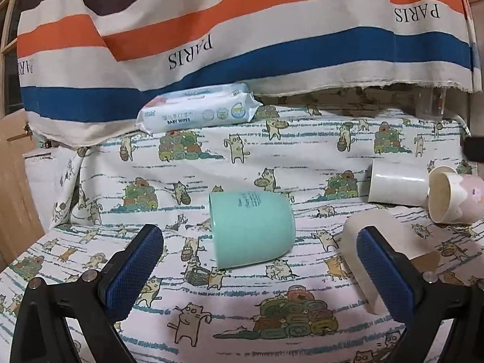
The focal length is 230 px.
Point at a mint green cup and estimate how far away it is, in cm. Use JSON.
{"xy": [252, 224], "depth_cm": 23.0}
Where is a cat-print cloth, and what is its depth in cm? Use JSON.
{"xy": [287, 326], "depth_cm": 16.8}
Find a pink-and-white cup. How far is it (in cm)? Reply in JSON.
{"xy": [454, 187], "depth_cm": 24.7}
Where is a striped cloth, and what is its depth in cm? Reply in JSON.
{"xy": [139, 5], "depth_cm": 32.5}
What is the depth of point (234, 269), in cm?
25.5
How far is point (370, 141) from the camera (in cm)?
40.6
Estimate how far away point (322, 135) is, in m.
0.397
